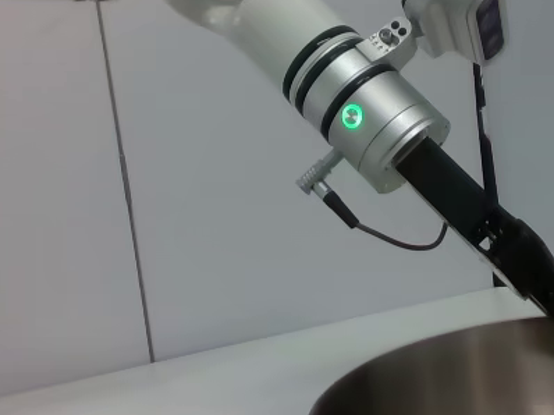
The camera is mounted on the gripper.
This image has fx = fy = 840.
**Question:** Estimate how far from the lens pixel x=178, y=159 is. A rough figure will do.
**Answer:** About 85 cm from the camera.

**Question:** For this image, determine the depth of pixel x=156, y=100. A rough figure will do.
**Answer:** I'd say 84 cm.

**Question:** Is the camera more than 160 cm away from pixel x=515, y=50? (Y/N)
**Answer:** N

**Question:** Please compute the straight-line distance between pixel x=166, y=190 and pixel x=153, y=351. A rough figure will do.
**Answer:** About 16 cm.

